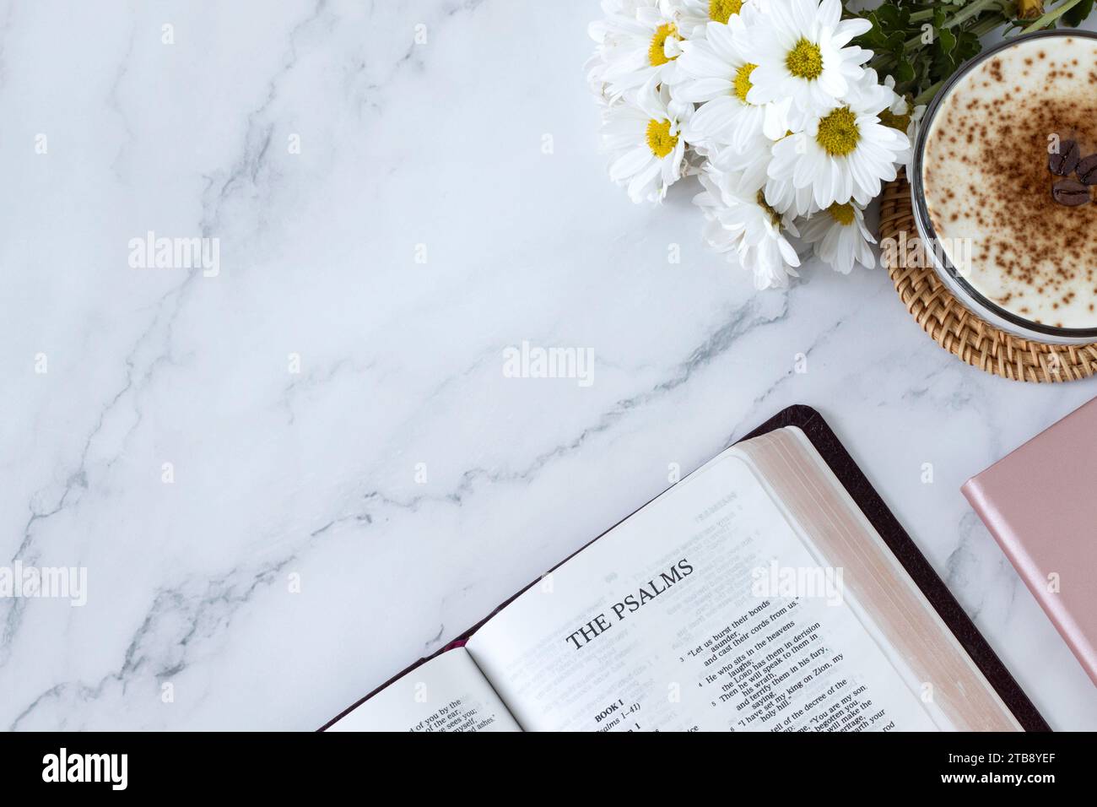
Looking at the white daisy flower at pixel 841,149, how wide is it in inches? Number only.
1.6
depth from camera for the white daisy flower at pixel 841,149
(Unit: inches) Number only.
17.0
